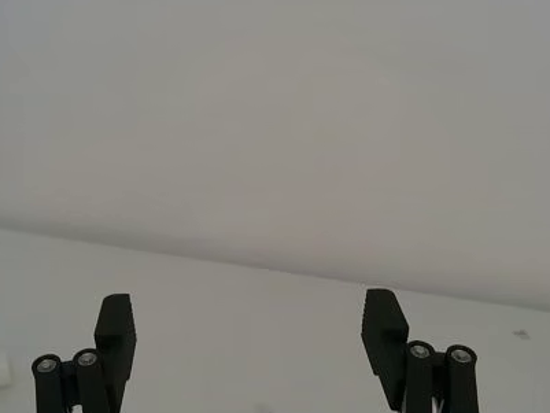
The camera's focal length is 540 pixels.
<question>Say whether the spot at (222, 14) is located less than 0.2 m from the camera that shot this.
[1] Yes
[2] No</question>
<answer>[2]</answer>
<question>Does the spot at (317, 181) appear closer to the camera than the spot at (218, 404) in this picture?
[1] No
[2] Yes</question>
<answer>[1]</answer>
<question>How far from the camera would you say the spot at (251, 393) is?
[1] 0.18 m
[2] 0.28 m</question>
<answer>[2]</answer>
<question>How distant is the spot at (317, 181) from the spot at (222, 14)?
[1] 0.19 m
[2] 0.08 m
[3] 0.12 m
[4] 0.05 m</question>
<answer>[3]</answer>
